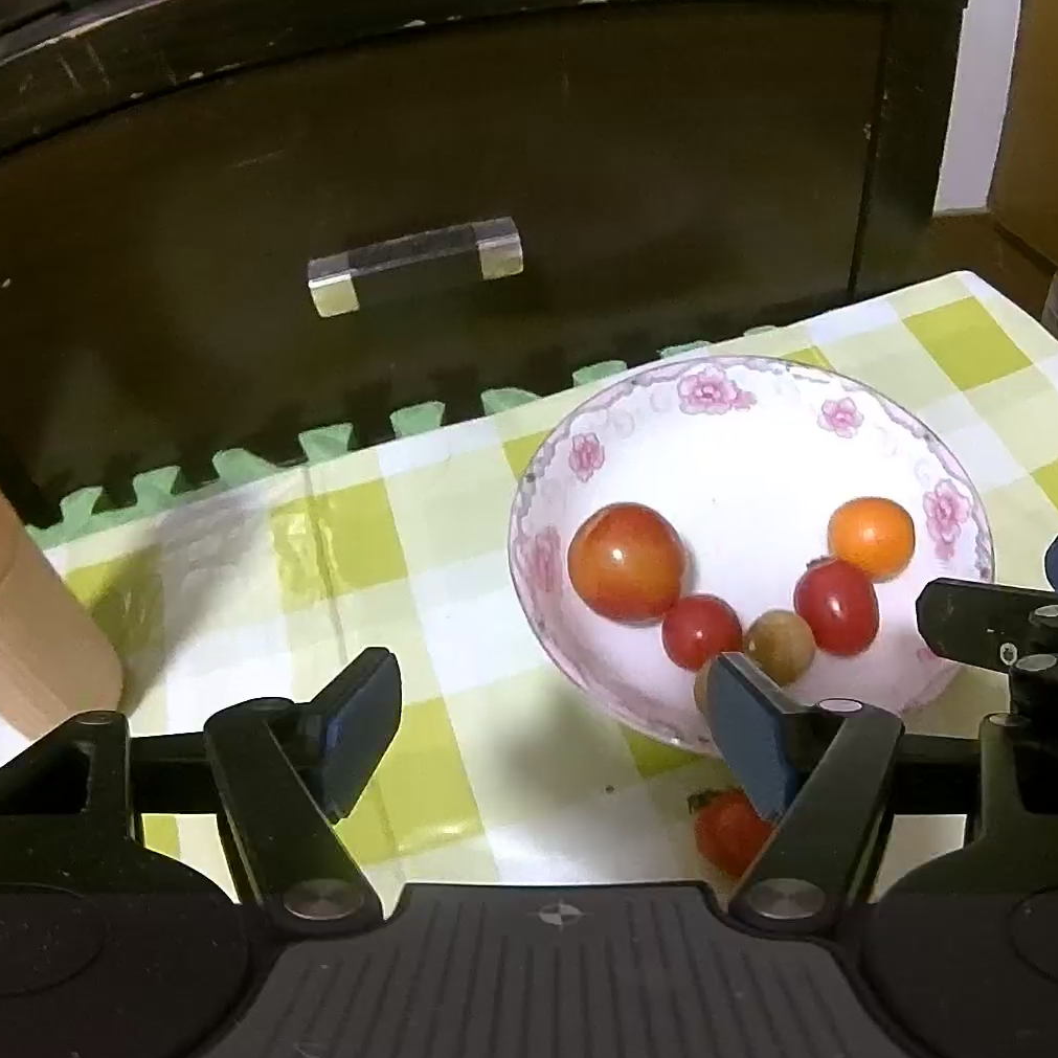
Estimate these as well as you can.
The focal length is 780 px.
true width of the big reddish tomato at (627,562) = 4.1 cm
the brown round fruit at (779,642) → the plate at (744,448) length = 10.8 cm
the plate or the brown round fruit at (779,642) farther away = The plate
